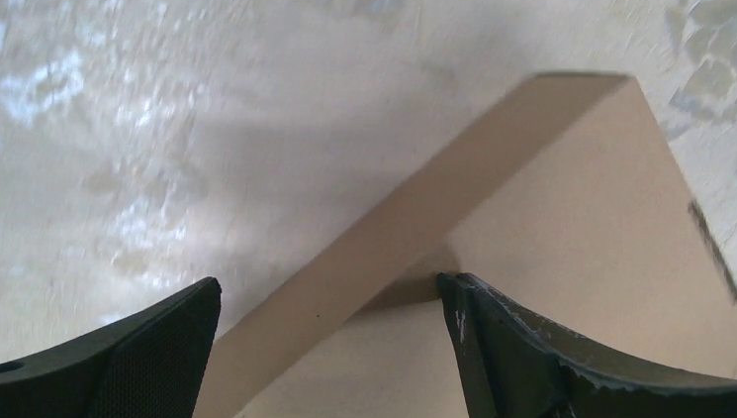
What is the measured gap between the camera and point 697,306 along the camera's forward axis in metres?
0.18

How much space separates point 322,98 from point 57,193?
0.377ft

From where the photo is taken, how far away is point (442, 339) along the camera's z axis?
0.16 m

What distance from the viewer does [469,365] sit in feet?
0.40

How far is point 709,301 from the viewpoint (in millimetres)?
186

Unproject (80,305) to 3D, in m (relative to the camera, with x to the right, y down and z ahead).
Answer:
(-0.128, 0.043, 0.184)

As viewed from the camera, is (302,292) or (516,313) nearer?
(516,313)

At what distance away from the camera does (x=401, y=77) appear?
0.19m

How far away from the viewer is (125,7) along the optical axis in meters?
0.16

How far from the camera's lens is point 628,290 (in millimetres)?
172

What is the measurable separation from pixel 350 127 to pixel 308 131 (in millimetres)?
19

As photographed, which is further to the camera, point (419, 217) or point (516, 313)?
point (419, 217)

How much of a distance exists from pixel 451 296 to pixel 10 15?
0.607 ft

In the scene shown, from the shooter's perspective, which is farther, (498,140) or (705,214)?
(705,214)

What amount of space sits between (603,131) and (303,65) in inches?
4.64

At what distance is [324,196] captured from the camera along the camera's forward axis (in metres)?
0.20

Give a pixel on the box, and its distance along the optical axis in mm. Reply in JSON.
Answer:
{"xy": [549, 216], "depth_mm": 153}

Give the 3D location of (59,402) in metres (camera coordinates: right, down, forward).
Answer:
(-0.046, 0.029, 0.061)
